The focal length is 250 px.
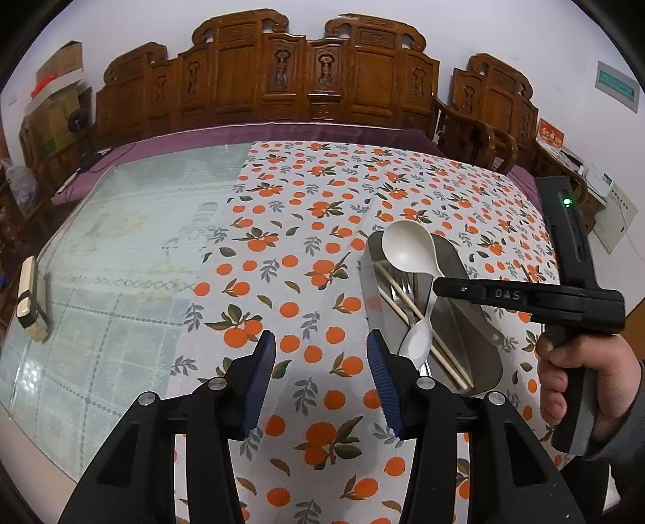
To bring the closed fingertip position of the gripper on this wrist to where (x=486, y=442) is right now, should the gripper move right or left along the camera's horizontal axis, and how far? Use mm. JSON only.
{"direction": "right", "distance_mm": 51}

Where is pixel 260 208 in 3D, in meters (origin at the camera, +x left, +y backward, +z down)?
(0.104, -0.399, -0.111)

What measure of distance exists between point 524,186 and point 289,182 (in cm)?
112.7

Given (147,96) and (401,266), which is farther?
(147,96)

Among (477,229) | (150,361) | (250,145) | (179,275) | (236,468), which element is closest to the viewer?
(236,468)

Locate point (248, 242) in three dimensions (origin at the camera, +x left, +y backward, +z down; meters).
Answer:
(0.105, -0.344, -0.046)

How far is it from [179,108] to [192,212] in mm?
1133

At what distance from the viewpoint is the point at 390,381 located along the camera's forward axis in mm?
88

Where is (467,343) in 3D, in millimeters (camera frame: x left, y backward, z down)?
(-178, -259, 84)

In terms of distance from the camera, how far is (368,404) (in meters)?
0.219

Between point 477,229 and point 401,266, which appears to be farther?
point 477,229

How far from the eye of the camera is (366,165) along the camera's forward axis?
53.1cm

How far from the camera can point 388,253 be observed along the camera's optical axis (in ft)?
0.869

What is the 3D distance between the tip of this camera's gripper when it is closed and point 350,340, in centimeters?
14.0

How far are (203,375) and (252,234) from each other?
215 mm

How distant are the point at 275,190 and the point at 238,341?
293 mm

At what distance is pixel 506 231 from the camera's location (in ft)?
1.392

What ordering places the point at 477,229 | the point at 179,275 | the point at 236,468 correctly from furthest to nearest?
the point at 477,229 → the point at 179,275 → the point at 236,468

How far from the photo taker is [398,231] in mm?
265

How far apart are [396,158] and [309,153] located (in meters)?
0.225

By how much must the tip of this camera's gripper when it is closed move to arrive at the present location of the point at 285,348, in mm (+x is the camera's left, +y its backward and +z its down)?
(39, -121, 44)

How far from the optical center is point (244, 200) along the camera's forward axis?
0.413 m

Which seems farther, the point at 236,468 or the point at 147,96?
the point at 147,96

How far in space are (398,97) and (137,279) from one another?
4.385ft

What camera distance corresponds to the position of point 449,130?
887 mm

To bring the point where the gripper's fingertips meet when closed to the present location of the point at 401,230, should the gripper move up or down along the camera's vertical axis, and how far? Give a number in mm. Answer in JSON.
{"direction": "up", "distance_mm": 84}

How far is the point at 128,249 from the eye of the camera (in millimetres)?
334
